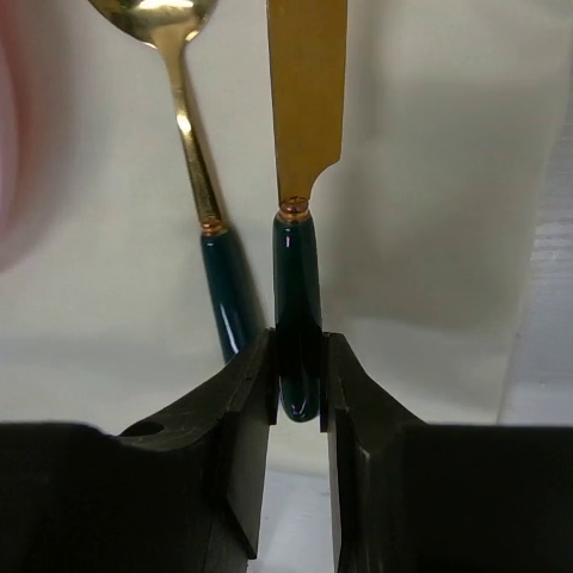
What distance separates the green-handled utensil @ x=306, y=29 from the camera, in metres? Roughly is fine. About 0.10 metres.
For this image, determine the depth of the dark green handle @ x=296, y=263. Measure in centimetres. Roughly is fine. Depth: 13 centimetres.
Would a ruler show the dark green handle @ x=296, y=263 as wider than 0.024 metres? Nope
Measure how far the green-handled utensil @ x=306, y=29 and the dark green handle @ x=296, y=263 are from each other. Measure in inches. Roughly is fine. About 2 inches apart.
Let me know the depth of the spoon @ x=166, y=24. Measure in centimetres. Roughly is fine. 12 centimetres from the camera.
